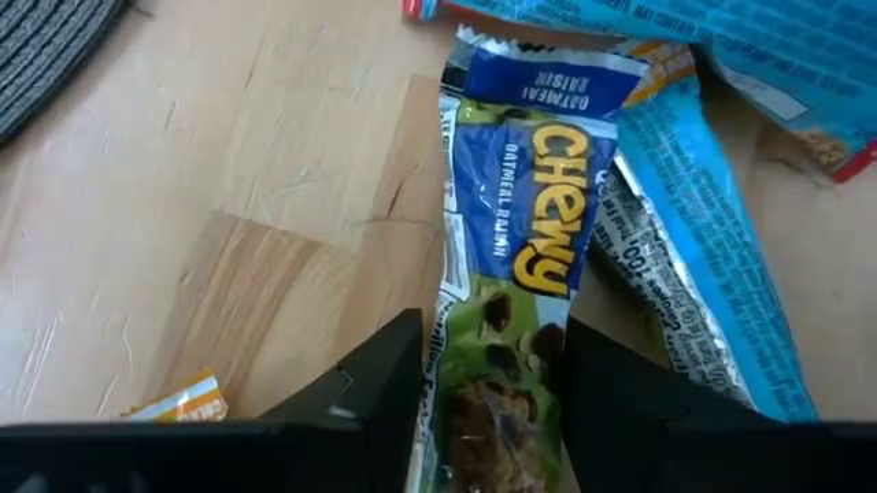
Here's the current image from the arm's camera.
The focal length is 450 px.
[INFO] the blue Chewy oatmeal-raisin bar at pixel (528,234) vertical misalignment, end effector frame (centimetres): up: 3
